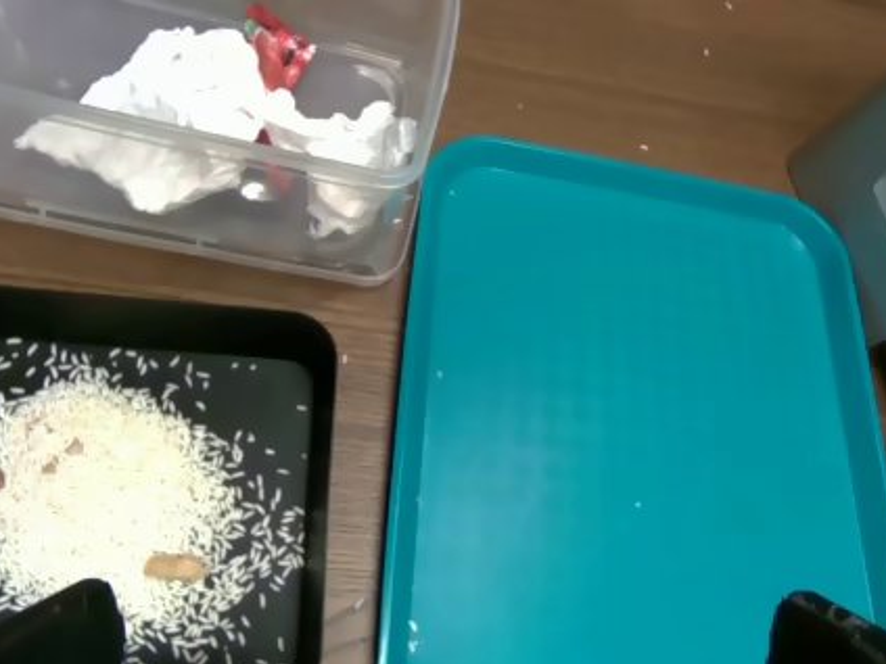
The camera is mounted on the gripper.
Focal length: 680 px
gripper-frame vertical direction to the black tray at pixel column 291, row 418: down
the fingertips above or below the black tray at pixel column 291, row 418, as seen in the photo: below
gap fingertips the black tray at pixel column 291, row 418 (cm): 27.7
